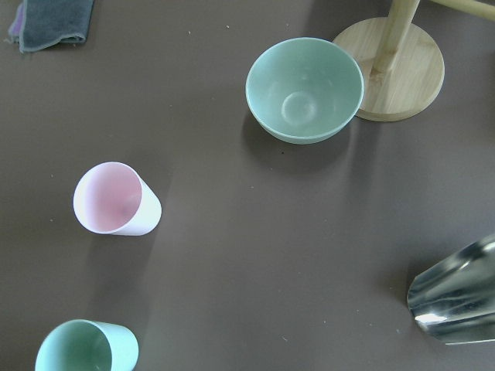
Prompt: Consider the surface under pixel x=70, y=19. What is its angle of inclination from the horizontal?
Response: 3 deg.

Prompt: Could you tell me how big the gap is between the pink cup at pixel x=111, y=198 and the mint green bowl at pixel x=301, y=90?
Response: 143 mm.

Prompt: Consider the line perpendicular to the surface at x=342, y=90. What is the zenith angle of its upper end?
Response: 55 deg.

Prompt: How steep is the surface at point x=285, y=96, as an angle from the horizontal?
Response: 12 deg.

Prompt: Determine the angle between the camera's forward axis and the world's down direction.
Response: 19 deg.

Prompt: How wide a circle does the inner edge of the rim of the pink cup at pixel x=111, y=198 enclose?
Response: 72 mm.

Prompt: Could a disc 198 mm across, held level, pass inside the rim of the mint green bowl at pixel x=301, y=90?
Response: No.

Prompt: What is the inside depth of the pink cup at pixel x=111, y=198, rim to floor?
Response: 81 mm.

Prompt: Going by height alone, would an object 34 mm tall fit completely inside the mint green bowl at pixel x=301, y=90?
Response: Yes.

